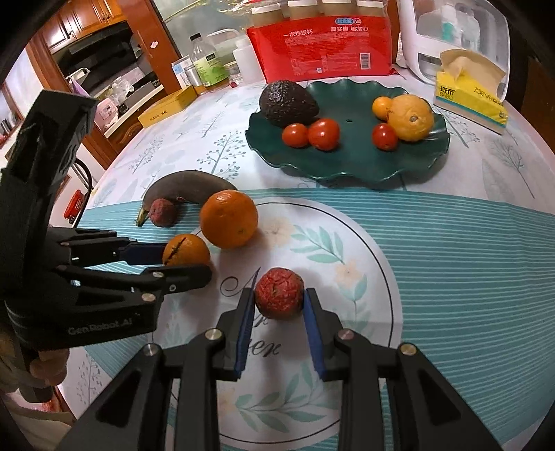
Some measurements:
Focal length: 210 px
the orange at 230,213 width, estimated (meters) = 0.043
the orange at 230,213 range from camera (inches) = 5.6
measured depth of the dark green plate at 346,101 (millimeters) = 248
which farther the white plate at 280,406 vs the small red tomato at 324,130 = small red tomato
